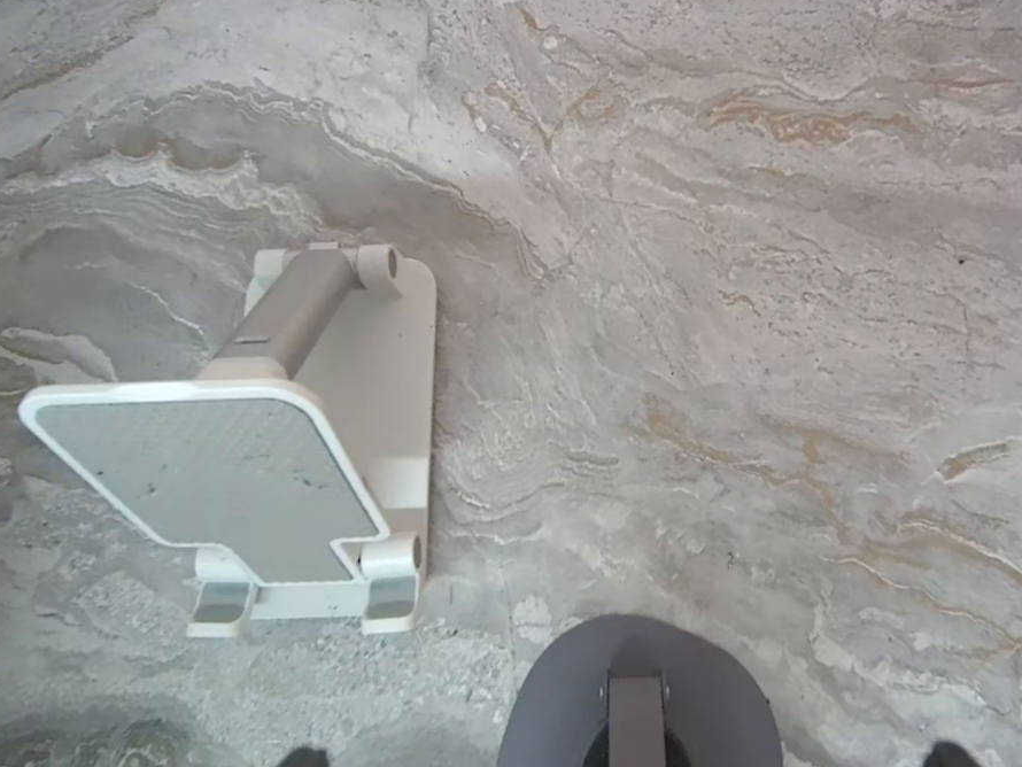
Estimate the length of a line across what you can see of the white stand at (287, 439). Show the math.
True size ≈ 10.4 cm
Opposite edges: (41, 439), (430, 439)
Size in pixels = 430 − 41 = 389 px
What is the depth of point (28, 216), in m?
0.286
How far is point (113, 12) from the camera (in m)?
0.309
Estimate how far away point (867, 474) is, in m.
0.250
